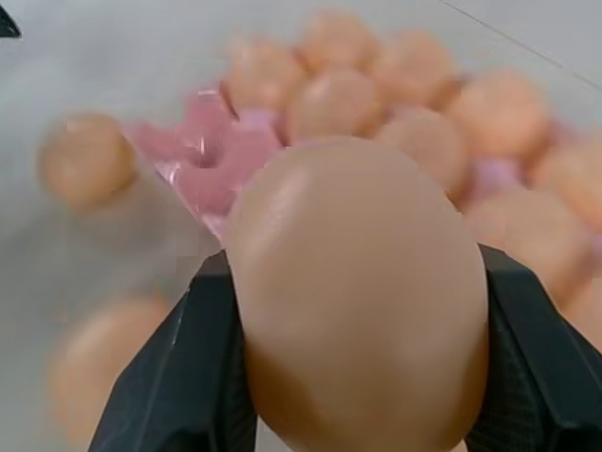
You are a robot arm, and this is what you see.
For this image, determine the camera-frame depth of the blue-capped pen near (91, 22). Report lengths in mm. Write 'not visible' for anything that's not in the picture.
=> not visible
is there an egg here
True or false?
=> True.
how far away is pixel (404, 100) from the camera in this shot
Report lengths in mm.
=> 247 millimeters.
